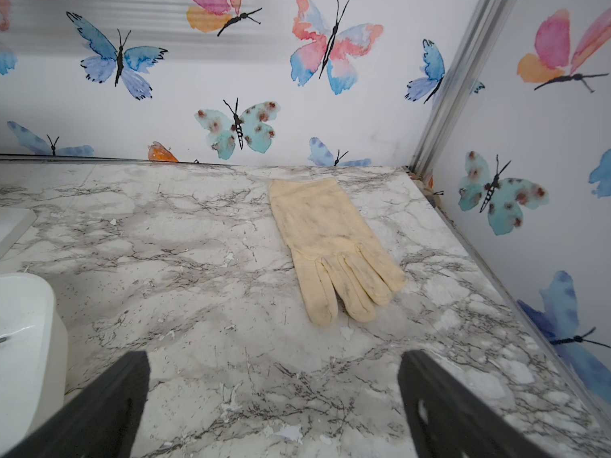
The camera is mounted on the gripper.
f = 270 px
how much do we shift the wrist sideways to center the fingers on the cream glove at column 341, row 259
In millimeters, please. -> 94 millimeters to the right
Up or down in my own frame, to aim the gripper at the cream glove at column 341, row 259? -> down
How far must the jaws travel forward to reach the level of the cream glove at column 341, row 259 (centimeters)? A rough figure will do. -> 23 centimeters
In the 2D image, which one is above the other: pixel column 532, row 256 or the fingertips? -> pixel column 532, row 256
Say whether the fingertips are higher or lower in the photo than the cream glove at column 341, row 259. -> lower
